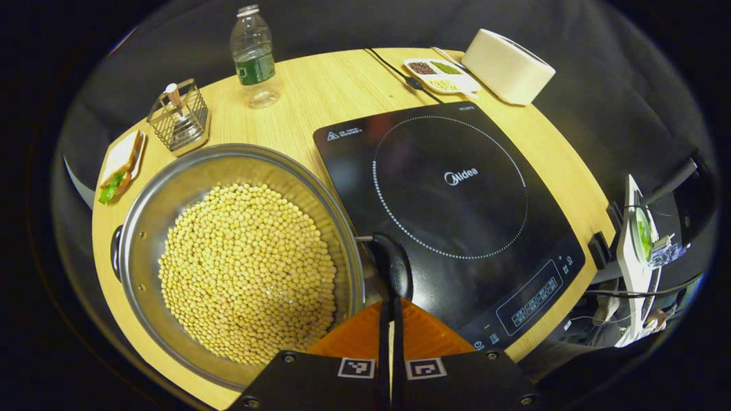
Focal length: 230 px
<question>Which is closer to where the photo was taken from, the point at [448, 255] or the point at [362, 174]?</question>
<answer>the point at [448, 255]</answer>
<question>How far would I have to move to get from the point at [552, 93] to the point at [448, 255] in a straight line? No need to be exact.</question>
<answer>693 mm</answer>
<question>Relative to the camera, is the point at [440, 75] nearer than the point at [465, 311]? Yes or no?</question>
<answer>no</answer>
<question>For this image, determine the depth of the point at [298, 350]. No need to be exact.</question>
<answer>171 mm</answer>
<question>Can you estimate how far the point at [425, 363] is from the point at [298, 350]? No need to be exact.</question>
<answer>172 mm</answer>
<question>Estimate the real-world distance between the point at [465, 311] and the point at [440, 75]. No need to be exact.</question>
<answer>523 mm</answer>
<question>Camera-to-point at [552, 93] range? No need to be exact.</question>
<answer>406 mm</answer>
